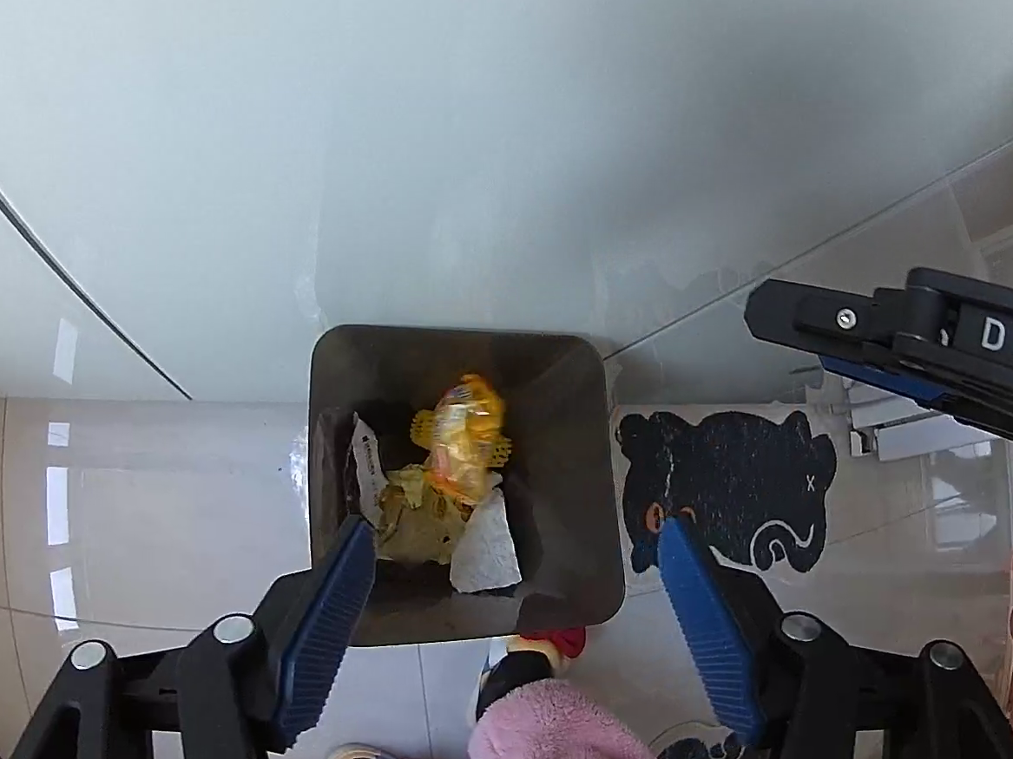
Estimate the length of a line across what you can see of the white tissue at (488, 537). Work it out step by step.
Real span ≈ 5.5 cm
Edge pixels: (454, 545), (511, 533)
Span in the image = sqrt((511 - 454)^2 + (545 - 533)^2) = 58 px
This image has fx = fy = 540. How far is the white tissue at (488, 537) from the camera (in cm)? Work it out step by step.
Depth = focal length * real span / span in the image = 540 * 5.5 / 58 = 51.2 cm
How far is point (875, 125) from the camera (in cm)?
14.2
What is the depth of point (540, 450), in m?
0.454
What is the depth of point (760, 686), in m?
0.067
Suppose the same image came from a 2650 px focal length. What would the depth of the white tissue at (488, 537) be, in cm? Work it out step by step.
Depth = focal length * real span / span in the image = 2650 * 5.5 / 58 = 251.3 cm
